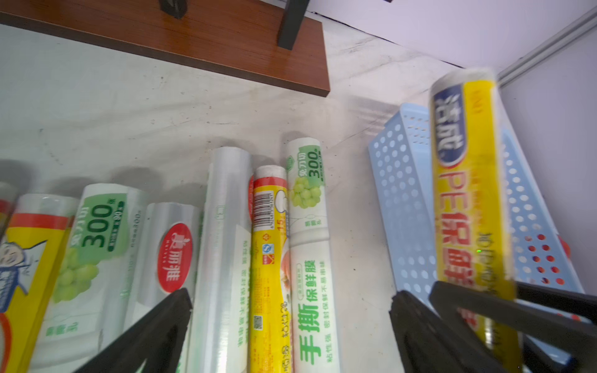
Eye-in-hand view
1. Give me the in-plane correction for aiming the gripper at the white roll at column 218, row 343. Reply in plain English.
To aim the arm at the white roll at column 218, row 343, jog it 61 millimetres left and 96 millimetres down.
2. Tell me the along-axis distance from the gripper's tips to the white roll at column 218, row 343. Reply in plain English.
Counting only the direction the gripper points, the white roll at column 218, row 343 is ahead of the jaw tips by 33 millimetres.
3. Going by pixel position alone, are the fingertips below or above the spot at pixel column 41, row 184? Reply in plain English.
The fingertips appear below the spot at pixel column 41, row 184 in the 2D image.
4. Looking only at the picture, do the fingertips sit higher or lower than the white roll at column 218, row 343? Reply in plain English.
In the picture, the fingertips appear higher than the white roll at column 218, row 343.
